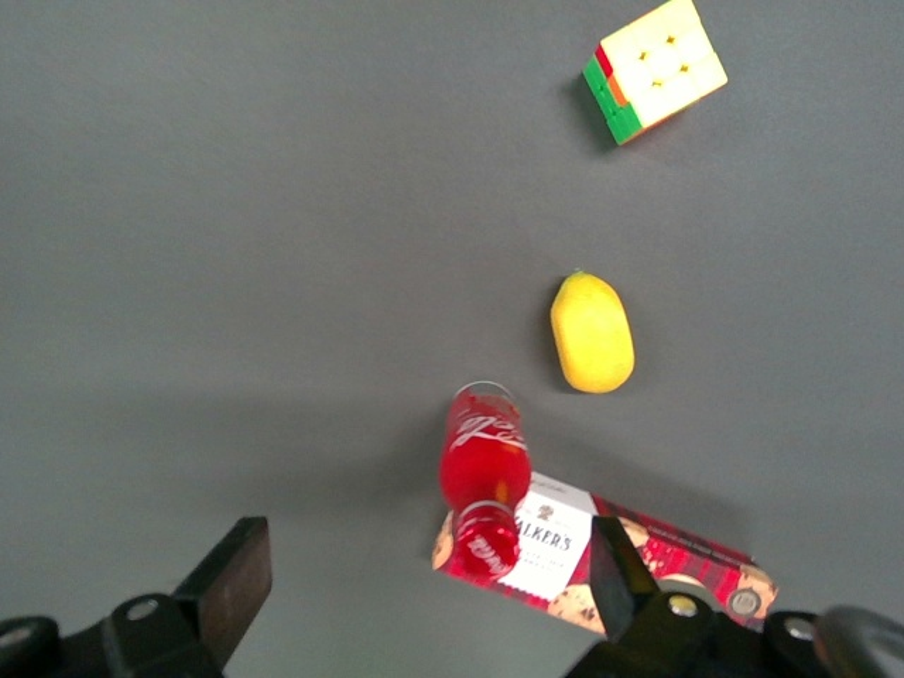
(1) How far are the tips of the gripper jaws from the bottle?
a) 0.083 meters
b) 0.056 meters
c) 0.125 meters
d) 0.187 meters
Solution: c) 0.125 meters
(2) Determine how far the end effector tips are from the red cookie box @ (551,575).
a) 0.410 meters
b) 0.273 meters
c) 0.182 meters
d) 0.615 meters
Solution: b) 0.273 meters
